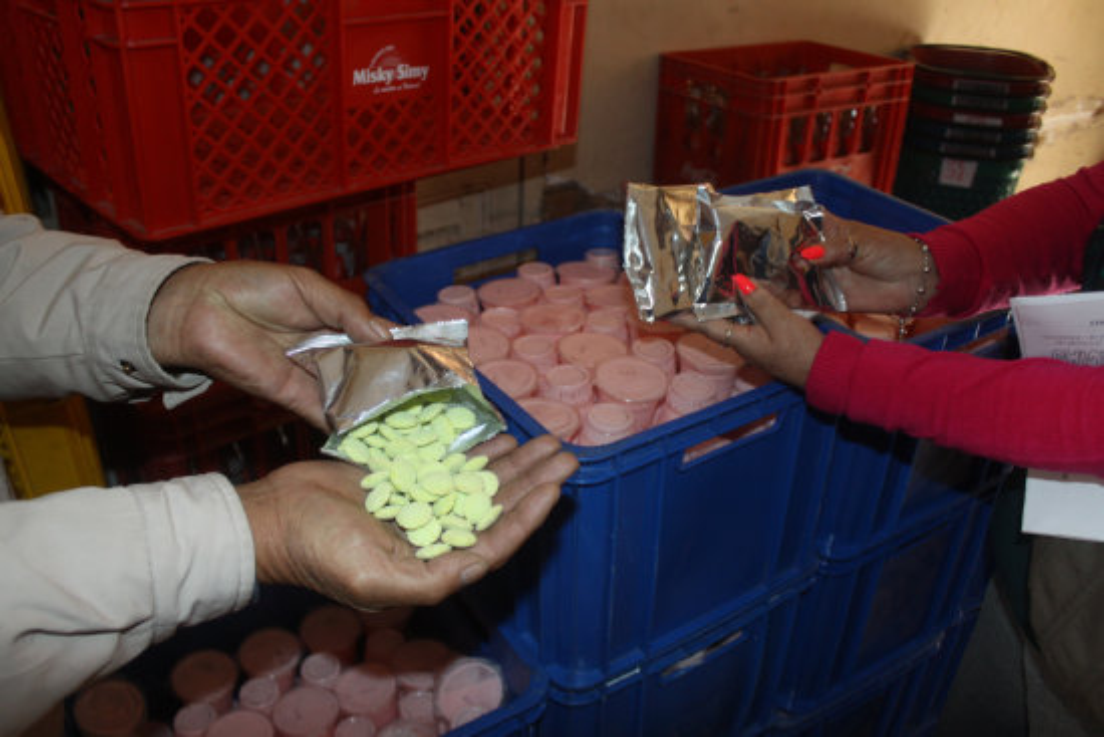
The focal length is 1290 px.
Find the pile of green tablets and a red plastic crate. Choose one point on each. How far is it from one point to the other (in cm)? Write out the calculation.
Pile of green tablets: pixel (424, 476), depth: about 92.6 cm
Red plastic crate: pixel (286, 235), depth: about 120.8 cm
Offset across the image: about 25.6 cm
Depth offset = 120.8 - 92.6 = 28.2 cm
Total distance = sqrt(offset across the image^2 + depth offset^2) = sqrt(25.6^2 + 28.2^2) = 38.1 cm
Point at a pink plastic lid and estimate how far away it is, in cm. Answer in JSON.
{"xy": [631, 386], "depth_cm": 108.6}
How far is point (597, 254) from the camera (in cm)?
129.3
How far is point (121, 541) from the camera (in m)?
0.794
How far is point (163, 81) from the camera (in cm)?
99.6
